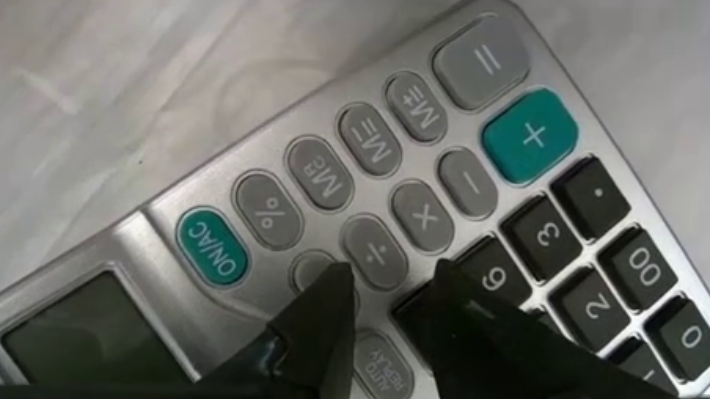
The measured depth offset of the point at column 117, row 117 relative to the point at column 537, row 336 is 60 mm.
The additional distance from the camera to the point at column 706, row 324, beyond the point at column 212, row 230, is 24 mm.
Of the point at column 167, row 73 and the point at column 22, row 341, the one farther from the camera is the point at column 167, row 73.
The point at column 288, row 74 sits 134 mm from the camera.
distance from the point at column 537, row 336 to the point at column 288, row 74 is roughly 93 mm
